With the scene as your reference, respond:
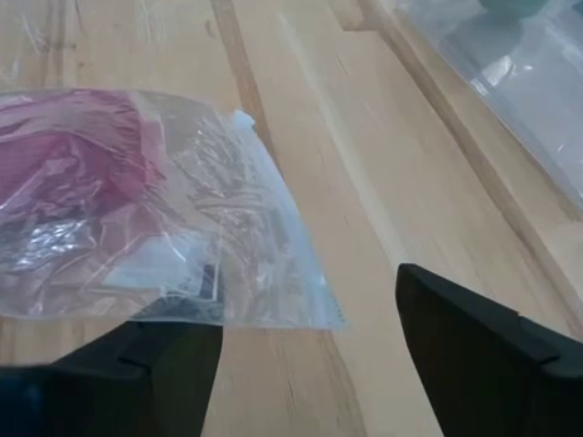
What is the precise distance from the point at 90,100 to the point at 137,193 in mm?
65

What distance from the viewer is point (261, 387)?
0.15 m

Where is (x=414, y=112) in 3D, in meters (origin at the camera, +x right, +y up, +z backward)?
(0.075, 0.065, -0.252)

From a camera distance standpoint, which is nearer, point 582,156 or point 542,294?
point 542,294

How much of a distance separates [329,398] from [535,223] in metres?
0.15

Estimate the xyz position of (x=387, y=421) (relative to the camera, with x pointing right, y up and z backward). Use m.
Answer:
(0.036, -0.076, -0.154)

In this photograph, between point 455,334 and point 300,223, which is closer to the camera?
point 455,334

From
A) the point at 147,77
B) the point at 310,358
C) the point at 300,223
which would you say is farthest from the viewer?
the point at 147,77

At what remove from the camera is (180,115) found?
21.3 centimetres

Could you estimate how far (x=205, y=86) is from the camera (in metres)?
0.23

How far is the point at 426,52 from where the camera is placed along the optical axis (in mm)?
289

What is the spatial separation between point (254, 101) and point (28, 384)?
217 mm

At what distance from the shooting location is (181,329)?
2.73 inches

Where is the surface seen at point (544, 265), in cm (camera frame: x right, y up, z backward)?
(12.6, -2.3, -20.7)

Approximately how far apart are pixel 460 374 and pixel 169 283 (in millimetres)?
119

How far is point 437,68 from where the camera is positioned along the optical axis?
280 millimetres

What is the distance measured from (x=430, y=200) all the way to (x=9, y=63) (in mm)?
242

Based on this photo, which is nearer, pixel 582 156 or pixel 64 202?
pixel 64 202

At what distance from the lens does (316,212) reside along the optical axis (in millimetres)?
200

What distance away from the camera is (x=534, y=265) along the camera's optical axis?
0.675ft

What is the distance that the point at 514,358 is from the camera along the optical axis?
64 millimetres

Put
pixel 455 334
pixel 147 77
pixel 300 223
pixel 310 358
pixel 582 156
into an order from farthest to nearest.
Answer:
pixel 582 156
pixel 147 77
pixel 300 223
pixel 310 358
pixel 455 334

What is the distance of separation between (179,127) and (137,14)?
0.11 metres
